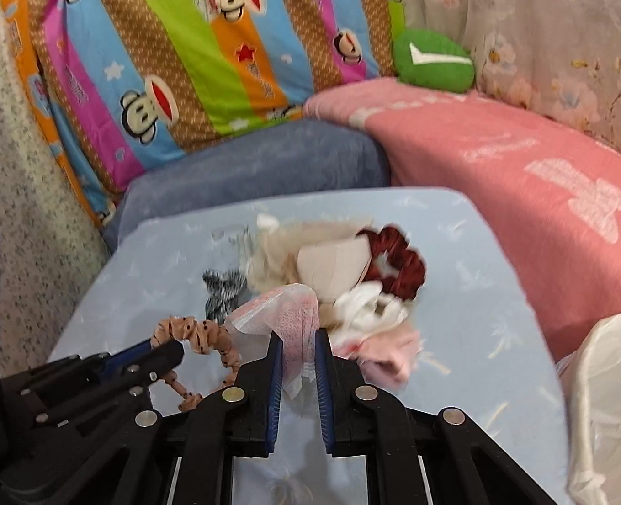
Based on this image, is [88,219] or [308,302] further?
[88,219]

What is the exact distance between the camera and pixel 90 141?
0.633 metres

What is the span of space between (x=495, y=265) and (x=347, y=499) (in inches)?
11.81

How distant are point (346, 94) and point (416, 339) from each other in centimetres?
90.9

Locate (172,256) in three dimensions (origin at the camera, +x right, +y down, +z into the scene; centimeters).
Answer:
(-22.3, 0.3, 42.4)

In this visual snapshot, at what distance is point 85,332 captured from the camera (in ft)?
1.057

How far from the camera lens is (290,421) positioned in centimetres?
20.6

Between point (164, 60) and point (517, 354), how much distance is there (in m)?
1.021

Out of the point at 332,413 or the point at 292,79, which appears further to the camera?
the point at 292,79

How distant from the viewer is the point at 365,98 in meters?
0.830

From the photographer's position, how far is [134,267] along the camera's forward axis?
42.7cm

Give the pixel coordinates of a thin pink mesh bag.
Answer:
(289, 316)

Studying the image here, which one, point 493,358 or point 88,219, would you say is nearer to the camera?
point 493,358

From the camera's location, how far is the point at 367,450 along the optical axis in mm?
60

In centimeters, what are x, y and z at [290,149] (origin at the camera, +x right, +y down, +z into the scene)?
(-5.2, -27.7, 72.5)

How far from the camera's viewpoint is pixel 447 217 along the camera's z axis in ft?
1.247

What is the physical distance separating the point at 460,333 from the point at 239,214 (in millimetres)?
387

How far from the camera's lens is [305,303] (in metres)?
0.144
